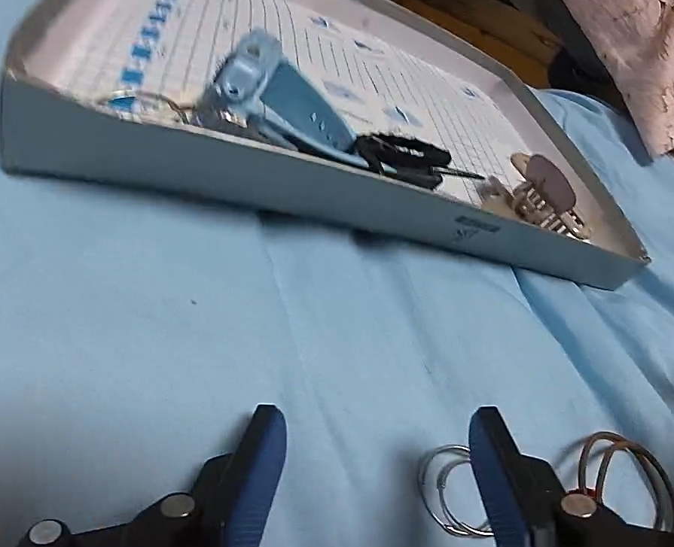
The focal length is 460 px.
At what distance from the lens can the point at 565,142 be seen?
0.336 metres

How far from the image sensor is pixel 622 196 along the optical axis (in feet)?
1.091

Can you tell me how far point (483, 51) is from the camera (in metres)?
0.735

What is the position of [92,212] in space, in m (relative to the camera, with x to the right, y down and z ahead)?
(-0.079, -0.020, 0.133)

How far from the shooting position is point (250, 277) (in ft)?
0.489

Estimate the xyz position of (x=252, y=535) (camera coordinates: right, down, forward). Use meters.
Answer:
(-0.018, 0.053, 0.082)

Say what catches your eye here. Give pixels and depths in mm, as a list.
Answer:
- blue bedsheet (84, 318): 112 mm

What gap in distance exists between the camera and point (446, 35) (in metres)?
0.361

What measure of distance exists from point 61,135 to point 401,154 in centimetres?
13.5

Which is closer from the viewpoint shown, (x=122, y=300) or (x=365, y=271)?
(x=122, y=300)

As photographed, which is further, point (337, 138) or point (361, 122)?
point (361, 122)

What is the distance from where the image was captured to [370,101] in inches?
10.12

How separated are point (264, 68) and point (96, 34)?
0.356 ft

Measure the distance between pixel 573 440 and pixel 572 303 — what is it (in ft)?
0.297

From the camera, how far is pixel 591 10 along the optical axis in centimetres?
45.1

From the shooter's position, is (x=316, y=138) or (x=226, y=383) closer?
(x=226, y=383)

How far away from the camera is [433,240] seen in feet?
0.625

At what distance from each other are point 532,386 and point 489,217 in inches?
2.74
